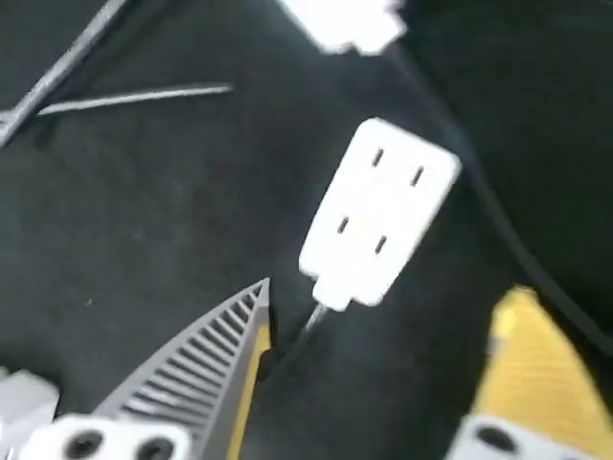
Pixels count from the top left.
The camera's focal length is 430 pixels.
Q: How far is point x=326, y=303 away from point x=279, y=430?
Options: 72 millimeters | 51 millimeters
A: 51 millimeters
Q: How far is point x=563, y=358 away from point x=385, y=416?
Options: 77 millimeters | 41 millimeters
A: 77 millimeters
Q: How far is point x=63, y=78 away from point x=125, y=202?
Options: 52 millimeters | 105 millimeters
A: 52 millimeters
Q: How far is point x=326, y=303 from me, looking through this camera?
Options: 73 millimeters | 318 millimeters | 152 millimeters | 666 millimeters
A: 152 millimeters
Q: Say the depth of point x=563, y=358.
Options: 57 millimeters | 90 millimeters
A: 90 millimeters
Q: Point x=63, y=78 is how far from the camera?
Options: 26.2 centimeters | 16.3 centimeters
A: 16.3 centimeters
